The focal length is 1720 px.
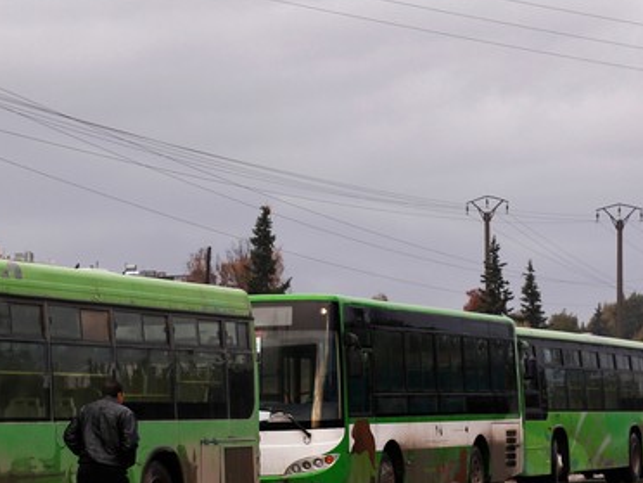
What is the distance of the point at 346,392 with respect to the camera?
25632 millimetres

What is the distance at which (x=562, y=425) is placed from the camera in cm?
3688

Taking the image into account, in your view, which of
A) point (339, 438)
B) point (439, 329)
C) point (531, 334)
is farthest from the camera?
point (531, 334)

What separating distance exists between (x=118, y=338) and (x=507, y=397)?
14846 mm

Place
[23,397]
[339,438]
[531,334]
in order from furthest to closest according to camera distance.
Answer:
[531,334] > [339,438] > [23,397]

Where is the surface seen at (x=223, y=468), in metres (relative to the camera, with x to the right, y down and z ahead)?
(-1.23, 2.85, 21.55)

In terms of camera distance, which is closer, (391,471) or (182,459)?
(182,459)

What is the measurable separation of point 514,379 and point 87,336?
1595 centimetres

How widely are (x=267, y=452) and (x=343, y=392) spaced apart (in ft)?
4.75

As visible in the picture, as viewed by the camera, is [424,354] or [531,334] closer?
[424,354]

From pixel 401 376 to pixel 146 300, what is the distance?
8.36 meters

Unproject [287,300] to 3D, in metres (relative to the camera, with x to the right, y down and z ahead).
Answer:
(-0.51, 0.88, 25.78)

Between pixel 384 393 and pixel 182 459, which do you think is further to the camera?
pixel 384 393

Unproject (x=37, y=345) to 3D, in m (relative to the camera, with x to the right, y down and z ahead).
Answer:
(-3.01, 1.10, 18.08)

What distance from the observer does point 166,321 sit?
20584mm

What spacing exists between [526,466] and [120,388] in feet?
59.2

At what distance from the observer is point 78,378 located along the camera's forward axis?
18737mm

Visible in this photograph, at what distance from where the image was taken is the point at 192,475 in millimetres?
20726

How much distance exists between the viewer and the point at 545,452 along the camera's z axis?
35379 mm

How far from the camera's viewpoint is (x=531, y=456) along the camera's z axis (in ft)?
113

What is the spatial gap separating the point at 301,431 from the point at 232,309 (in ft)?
12.0

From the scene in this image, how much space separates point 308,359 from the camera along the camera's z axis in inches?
1008

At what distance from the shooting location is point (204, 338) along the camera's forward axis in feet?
70.4
